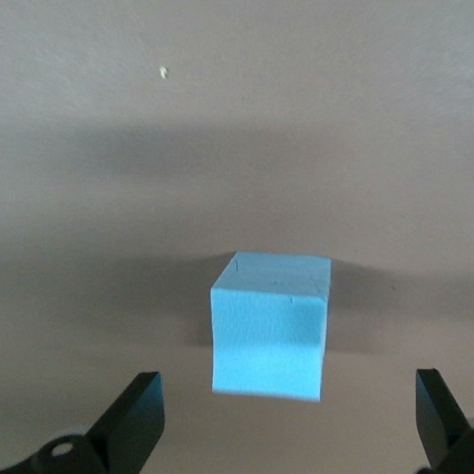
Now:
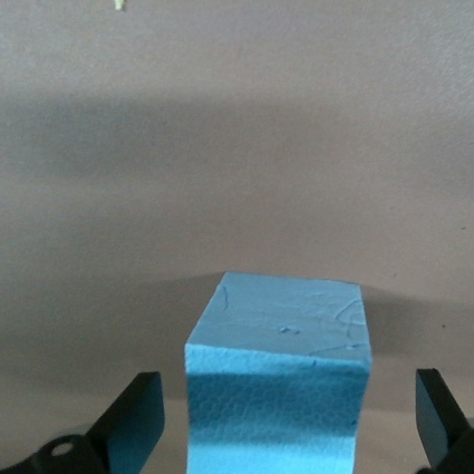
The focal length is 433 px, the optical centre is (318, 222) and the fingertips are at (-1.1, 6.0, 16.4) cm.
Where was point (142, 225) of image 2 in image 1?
[176, 218]
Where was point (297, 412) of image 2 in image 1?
[281, 331]
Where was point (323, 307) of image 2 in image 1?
[302, 270]
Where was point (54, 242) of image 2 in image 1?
[113, 231]
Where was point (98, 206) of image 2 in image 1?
[145, 205]
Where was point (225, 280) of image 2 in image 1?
[236, 256]
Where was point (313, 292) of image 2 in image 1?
[297, 262]
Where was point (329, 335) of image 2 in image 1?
[303, 285]
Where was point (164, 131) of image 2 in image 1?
[193, 154]
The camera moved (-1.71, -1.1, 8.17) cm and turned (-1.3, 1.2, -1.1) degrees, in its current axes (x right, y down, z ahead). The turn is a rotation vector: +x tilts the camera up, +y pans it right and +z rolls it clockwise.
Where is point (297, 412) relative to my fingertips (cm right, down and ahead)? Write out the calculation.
In image 1: (281, 331)
Lens distortion: small
Without the rotation = (281, 331) rotated by (1.3, -1.2, 1.1) degrees = (270, 320)
Shift in y = 320 − 412 = -92 px
Pixels from centre = 320 − 222 = 98 px
Depth = (focal length × move down − pixels from centre × move ahead) ÷ shift = (433 × (-1.1) − 98 × 8.17) ÷ (-92) = (-476.3 − 800.66) ÷ (-92) = -1276.96 ÷ (-92) = 13.9 cm
Right of the camera = (x − centre x) × depth ÷ focal length = (297 − 318) × 13.9 ÷ 433 = -0.7 cm
Down from the camera = (y − centre y) × depth ÷ focal length = (412 − 222) × 13.9 ÷ 433 = 6.1 cm
Offset = (right, down, depth) − fingertips = (-0.7, 6.1, 13.9) − (-1.1, 6.0, 16.4) = (0.4, 0.1, -2.5) cm
Would the fingertips close on that exact spot? yes
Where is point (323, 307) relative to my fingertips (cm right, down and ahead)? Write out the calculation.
In image 1: (302, 270)
Lens distortion: small
Without the rotation = (302, 270) rotated by (1.3, -1.2, 1.1) degrees = (292, 260)
Shift in y = 260 − 307 = -47 px
Pixels from centre = 260 − 222 = 38 px
Depth = (focal length × move down − pixels from centre × move ahead) ÷ shift = (433 × (-1.1) − 38 × 8.17) ÷ (-47) = (-476.3 − 310.46) ÷ (-47) = -786.76 ÷ (-47) = 16.7 cm
Right of the camera = (x − centre x) × depth ÷ focal length = (323 − 318) × 16.7 ÷ 433 = 0.2 cm
Down from the camera = (y − centre y) × depth ÷ focal length = (307 − 222) × 16.7 ÷ 433 = 3.3 cm
Offset = (right, down, depth) − fingertips = (0.2, 3.3, 16.7) − (-1.1, 6.0, 16.4) = (1.3, -2.7, 0.3) cm
Would the fingertips close on that exact spot? no
